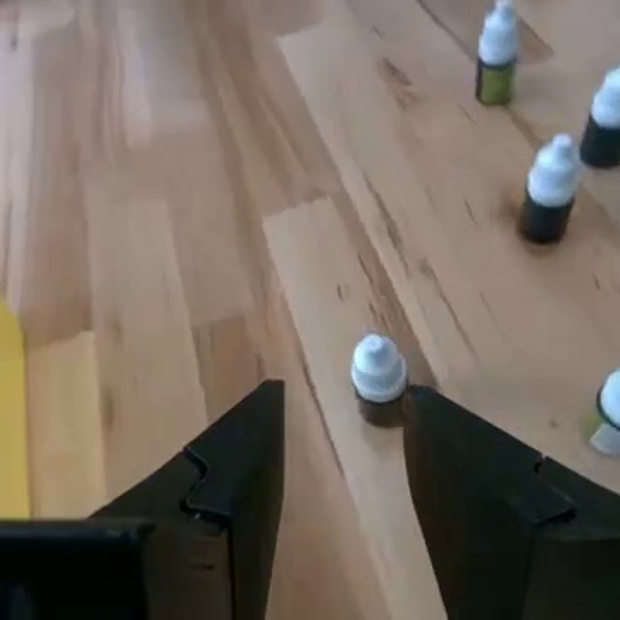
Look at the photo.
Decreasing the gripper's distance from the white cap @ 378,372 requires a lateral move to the right.
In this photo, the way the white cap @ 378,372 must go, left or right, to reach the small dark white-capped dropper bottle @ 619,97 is right.
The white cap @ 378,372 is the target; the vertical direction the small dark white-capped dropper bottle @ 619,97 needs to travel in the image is down.
